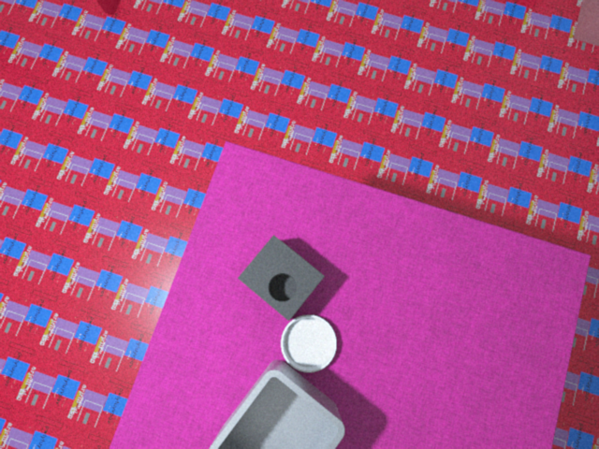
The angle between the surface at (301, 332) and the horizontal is 0 deg.
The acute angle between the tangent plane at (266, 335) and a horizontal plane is 0 deg.
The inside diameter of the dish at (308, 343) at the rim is 8 cm.
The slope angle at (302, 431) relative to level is 0 deg.
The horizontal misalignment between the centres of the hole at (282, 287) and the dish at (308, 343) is 10 cm.
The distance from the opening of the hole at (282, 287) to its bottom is 4 cm.
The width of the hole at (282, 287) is 4 cm.
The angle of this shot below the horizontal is 80 deg.
